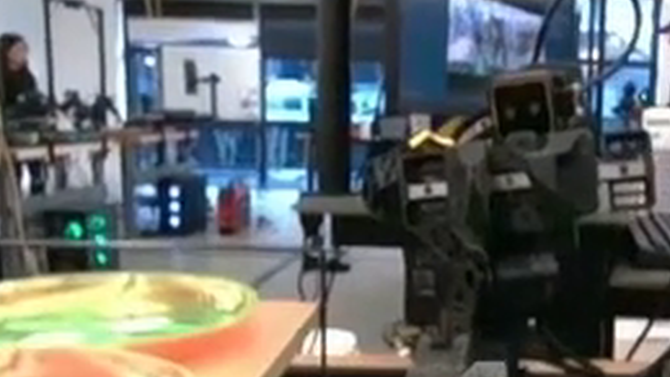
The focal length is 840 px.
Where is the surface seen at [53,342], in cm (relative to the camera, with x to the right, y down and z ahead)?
(-12.4, 7.1, 40.7)

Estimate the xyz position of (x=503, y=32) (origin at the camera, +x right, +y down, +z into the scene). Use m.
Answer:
(0.262, -0.242, 1.296)

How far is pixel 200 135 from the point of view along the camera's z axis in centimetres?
558.8

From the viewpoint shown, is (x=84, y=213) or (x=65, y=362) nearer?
(x=65, y=362)

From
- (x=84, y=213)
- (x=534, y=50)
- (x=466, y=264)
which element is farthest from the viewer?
(x=84, y=213)

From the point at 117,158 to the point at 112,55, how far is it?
26.21 inches

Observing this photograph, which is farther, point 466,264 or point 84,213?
point 84,213

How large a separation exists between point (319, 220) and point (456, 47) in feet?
0.997

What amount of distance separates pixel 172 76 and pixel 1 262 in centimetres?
169.4

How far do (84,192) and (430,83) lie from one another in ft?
14.043

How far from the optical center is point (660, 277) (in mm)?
1016

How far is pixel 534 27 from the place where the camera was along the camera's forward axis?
4.595 feet

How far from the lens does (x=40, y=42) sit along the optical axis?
5.505 meters

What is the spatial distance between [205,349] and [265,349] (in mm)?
32

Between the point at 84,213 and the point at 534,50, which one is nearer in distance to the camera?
the point at 534,50

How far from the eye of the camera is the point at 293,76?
18.358 feet

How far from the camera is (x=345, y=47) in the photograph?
3.966 feet

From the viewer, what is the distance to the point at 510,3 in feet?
4.298

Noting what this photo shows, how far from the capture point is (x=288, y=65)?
558.1 cm

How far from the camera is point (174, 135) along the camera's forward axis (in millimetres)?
5572

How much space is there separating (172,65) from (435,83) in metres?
4.659

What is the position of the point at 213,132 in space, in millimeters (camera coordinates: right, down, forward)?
(-725, -338, 5591)

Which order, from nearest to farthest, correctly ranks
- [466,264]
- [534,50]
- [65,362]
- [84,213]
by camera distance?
[65,362] → [466,264] → [534,50] → [84,213]
